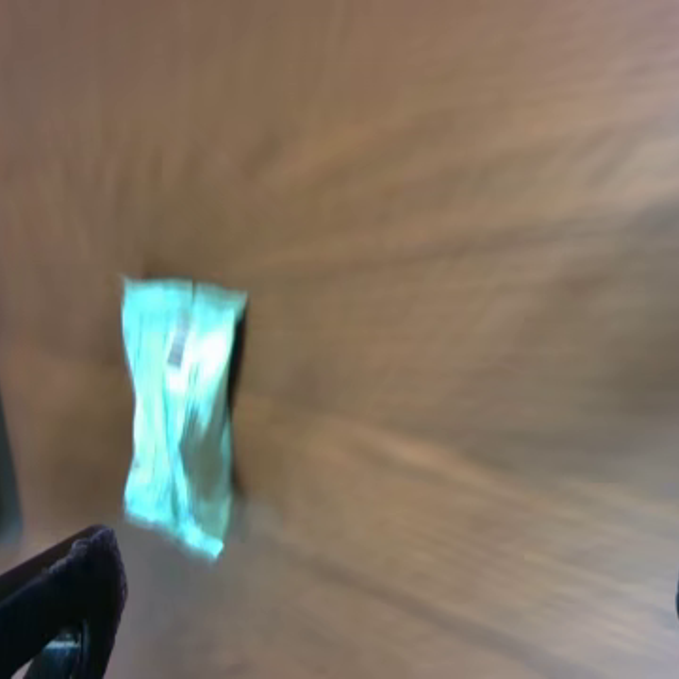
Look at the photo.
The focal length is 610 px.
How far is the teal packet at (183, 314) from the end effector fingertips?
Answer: Measured from the fingertips, the teal packet at (183, 314) is 10.2 in away.
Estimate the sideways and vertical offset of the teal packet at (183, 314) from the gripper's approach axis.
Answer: To center the teal packet at (183, 314) on the tool axis, the gripper moves 4.5 in to the left and 2.0 in down.
